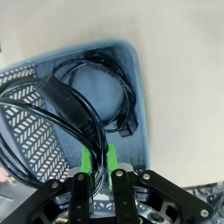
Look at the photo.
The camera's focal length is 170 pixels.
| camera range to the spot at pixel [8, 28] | 29 cm. |
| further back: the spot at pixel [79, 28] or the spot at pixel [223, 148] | The spot at pixel [223, 148]. |
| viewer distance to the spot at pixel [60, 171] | 39 cm. |
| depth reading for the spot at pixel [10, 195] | 240 cm. |
